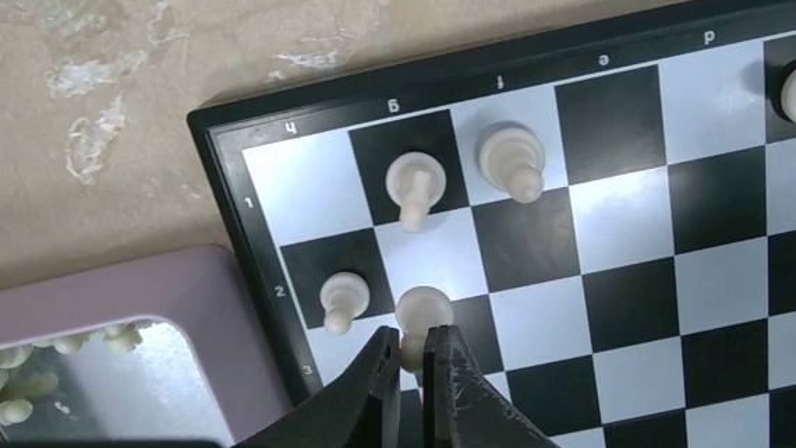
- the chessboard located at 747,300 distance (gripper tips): 125 mm
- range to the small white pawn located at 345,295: 193 mm
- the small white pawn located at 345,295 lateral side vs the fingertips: left
